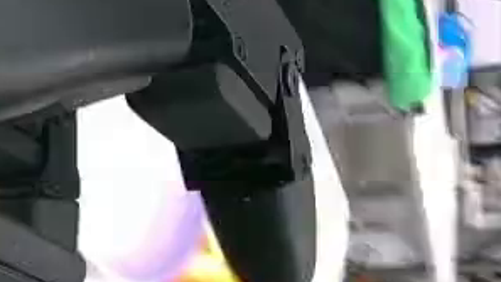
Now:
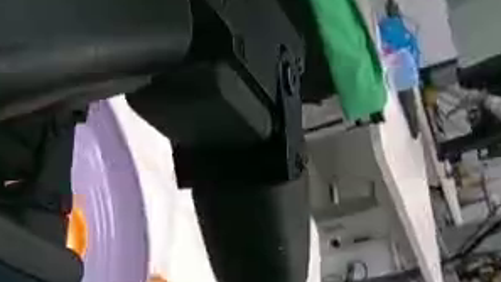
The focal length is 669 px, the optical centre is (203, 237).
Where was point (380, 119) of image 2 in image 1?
[420, 111]
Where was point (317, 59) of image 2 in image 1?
[373, 47]
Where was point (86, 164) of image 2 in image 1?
hidden
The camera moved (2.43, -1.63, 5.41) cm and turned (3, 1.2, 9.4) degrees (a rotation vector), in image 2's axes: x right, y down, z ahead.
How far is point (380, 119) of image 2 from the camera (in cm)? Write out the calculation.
In image 1: (420, 111)
Lens distortion: small
With the camera's turn undone = (420, 111) rotated by (-3, -1.2, -9.4) degrees = (382, 116)
Parallax in y = 116 - 119 = -3 px, too small to triangulate
Depth ≈ 106.7 cm
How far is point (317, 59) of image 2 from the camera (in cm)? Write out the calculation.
In image 1: (373, 47)
Lens distortion: small
With the camera's turn undone = (373, 47) rotated by (-3, -1.2, -9.4) degrees = (326, 62)
Parallax in x = 326 - 317 = 9 px, too small to triangulate
Depth ≈ 97.9 cm
